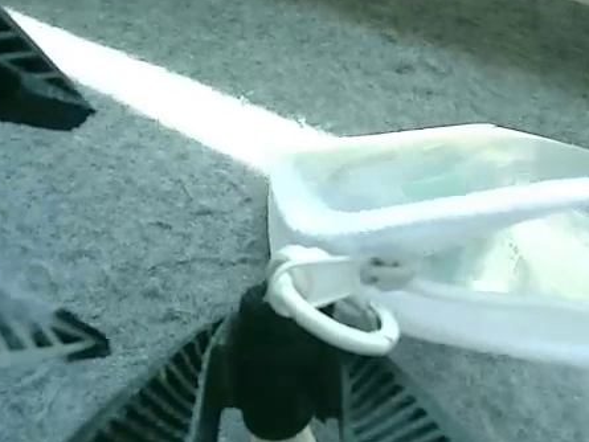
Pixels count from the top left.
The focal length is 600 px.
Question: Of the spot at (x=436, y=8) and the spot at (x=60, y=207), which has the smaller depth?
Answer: The spot at (x=60, y=207)

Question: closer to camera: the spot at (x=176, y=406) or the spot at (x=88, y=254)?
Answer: The spot at (x=176, y=406)

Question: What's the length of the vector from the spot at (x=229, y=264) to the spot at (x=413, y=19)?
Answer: 9.7 inches

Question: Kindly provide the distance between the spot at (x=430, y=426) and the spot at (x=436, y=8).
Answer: 15.6 inches

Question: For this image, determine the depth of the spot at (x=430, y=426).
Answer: 3.6 inches

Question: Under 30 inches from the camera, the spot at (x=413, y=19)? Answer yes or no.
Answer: Yes

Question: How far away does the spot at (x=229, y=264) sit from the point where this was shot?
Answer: 11.0 inches

